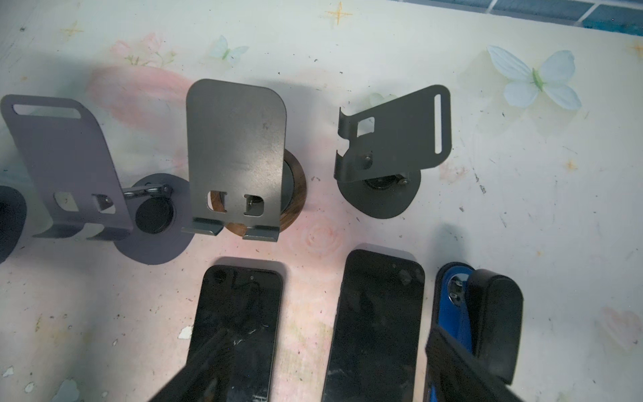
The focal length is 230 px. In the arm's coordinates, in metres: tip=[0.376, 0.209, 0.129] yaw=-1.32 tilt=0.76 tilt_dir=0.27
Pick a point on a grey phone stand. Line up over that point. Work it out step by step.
Grey phone stand: pixel (378, 175)
Spot straight below the gripper: (326, 309)
Gap right in the picture ≈ 0.039 m
Gap up in the picture ≈ 0.093 m
Picture right, in the arm's axes = (cos(yaw), sin(yaw)) = (cos(-1.32), sin(-1.32)) = (0.248, -0.969)
Picture up, in the arm's axes = (-sin(yaw), cos(yaw)) = (0.969, 0.248)
Move = gap right × picture right + gap up × picture up = 0.039 × (0.248, -0.969) + 0.093 × (0.969, 0.248) = (0.100, -0.015) m
Target = tip + move = (0.376, 0.209) + (0.100, -0.015) = (0.476, 0.194) m
Length of the move = √(0.100² + (-0.015)²) = 0.101 m
Already lined up (within 0.02 m)? 0.101 ≥ 0.02, so no
